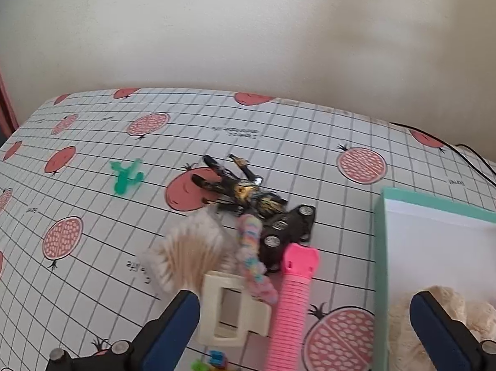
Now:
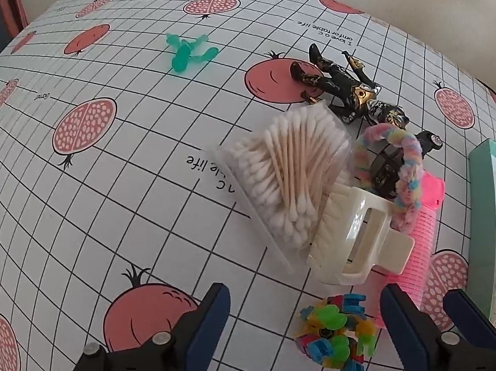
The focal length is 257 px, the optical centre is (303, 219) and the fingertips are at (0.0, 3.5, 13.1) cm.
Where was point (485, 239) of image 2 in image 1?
[381, 290]
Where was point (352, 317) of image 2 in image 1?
[213, 368]
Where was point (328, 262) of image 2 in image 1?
[202, 330]
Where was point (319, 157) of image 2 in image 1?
[200, 253]
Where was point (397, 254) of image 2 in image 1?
[260, 320]
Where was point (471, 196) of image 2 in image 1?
[375, 249]
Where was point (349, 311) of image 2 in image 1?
[212, 364]
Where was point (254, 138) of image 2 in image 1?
[161, 245]
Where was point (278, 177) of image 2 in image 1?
[173, 272]
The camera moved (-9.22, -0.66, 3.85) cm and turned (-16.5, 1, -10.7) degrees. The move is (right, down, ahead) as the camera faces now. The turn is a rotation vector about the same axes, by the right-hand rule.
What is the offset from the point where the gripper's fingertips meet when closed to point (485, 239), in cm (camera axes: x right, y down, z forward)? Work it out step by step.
Match in image 1: (381, 290)
Lens distortion: too large to triangulate
Depth: about 16.9 cm
Right of the camera: about 14.7 cm
Down from the camera: about 1.6 cm
Offset = (right, down, depth) - fingertips = (14.7, 1.6, 16.9) - (0.0, 3.5, 13.1) = (14.7, -1.9, 3.8) cm
Between the fingers? no
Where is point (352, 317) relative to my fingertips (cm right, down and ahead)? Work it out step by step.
Match in image 1: (213, 368)
Lens distortion: too large to triangulate
Depth: about 11.9 cm
Right of the camera: about 2.4 cm
Down from the camera: about 4.8 cm
Offset = (right, down, depth) - fingertips = (2.4, 4.8, 11.9) - (0.0, 3.5, 13.1) = (2.4, 1.3, -1.2) cm
Between the fingers? maybe
